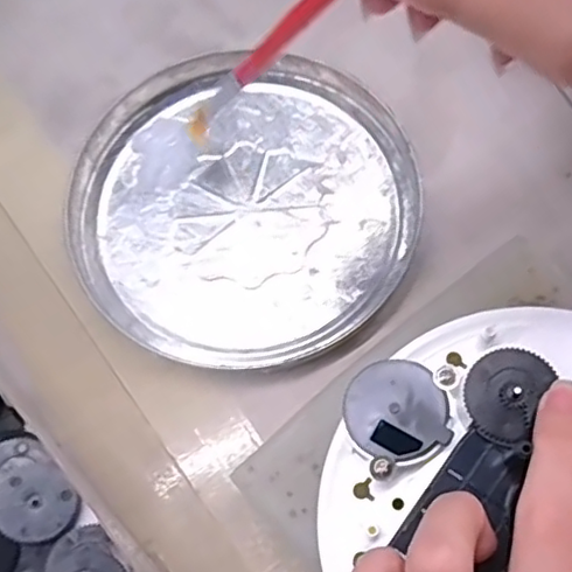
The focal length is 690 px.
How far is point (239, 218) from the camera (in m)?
0.255
